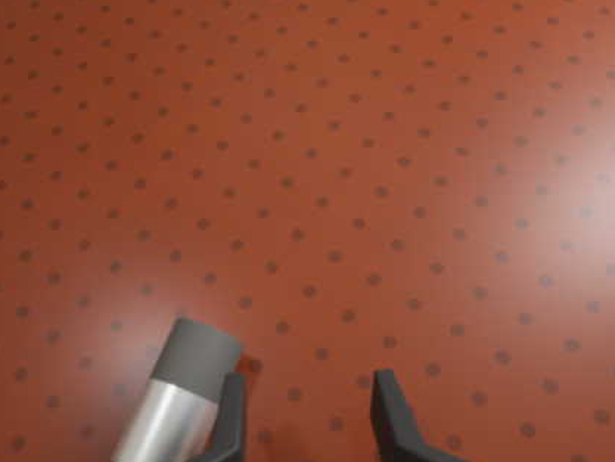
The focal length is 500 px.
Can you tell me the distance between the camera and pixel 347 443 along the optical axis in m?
0.167

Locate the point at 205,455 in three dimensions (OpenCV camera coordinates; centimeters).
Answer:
(-2.4, 5.3, 11.3)

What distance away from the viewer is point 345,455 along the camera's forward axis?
0.541 feet

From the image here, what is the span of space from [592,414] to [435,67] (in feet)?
0.527

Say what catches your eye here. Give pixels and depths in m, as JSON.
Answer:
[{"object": "battery", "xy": [179, 399], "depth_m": 0.149}]

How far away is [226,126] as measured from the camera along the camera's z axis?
0.231m

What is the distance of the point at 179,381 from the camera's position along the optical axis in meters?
0.152

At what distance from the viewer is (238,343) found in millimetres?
165

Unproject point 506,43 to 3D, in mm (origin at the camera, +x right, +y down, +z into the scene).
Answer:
(93, -87, 250)

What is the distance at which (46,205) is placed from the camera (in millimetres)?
213

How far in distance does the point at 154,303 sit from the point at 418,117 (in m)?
0.140

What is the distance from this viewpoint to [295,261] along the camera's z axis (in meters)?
0.199

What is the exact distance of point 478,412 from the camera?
0.171 metres
